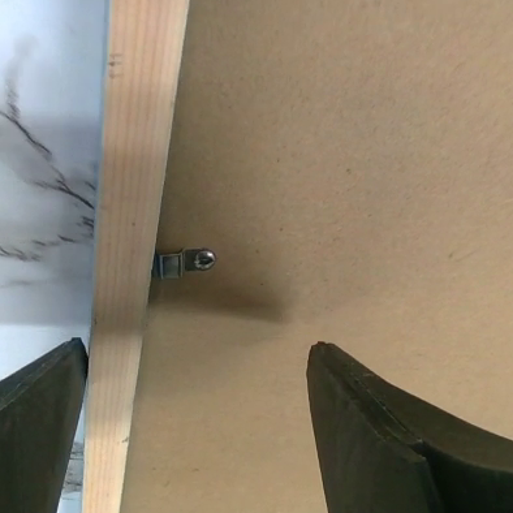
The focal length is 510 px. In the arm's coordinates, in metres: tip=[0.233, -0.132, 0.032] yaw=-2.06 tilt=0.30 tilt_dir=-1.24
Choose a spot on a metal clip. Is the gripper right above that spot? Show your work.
Metal clip: at (190, 259)
Where the gripper would land: (192, 323)
Offset right in the picture ≈ 0.000 m
Offset up in the picture ≈ 0.023 m
Picture right, in the arm's axes = (cos(yaw), sin(yaw)) = (cos(-2.06), sin(-2.06)) = (-0.470, -0.883)
Picture up, in the arm's axes = (-sin(yaw), cos(yaw)) = (0.883, -0.470)
Move = offset right × picture right + offset up × picture up = 0.000 × (-0.470, -0.883) + 0.023 × (0.883, -0.470) = (0.020, -0.011) m
New position = tip + move = (0.233, -0.132) + (0.020, -0.011) = (0.253, -0.143) m
Distance to move = √(0.020² + (-0.011)²) = 0.023 m
Lined up (within 0.02 m)? 0.023 ≥ 0.02, so no
